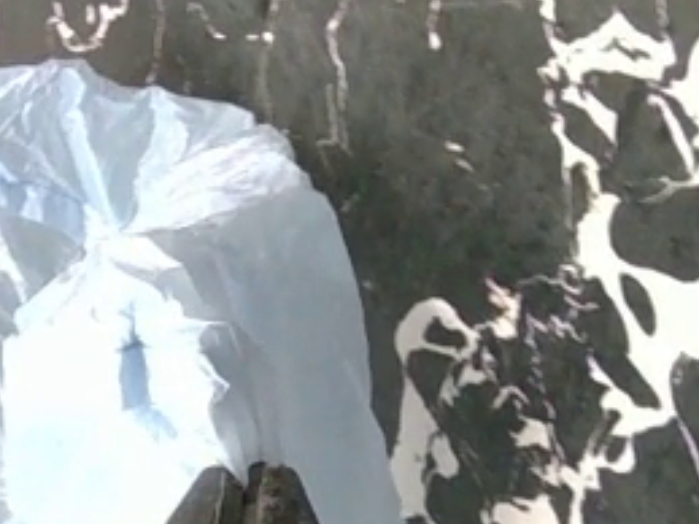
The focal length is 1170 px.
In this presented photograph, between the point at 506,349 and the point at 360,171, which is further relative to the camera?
the point at 360,171

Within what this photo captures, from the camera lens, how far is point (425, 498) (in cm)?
22.8

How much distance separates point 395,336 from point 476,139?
4.7 cm

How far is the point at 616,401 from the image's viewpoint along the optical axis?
185 mm

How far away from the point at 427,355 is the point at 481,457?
21 mm

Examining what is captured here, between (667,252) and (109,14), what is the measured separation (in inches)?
6.46

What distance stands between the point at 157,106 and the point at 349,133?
0.167ft

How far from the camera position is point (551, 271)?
19.0cm

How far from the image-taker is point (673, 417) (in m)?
0.176

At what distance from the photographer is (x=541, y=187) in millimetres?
187

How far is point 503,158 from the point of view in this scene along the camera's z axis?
0.192 m

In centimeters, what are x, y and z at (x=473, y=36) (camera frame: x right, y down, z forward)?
(2.0, -3.6, 19.2)

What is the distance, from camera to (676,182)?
0.167m

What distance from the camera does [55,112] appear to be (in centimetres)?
25.6

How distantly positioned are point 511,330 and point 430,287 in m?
0.020

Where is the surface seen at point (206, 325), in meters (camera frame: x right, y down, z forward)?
(-0.022, 0.010, 0.178)

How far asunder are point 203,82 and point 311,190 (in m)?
0.059

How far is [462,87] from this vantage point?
19.6cm

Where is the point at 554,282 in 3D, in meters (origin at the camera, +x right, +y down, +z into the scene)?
(0.033, 0.003, 0.190)
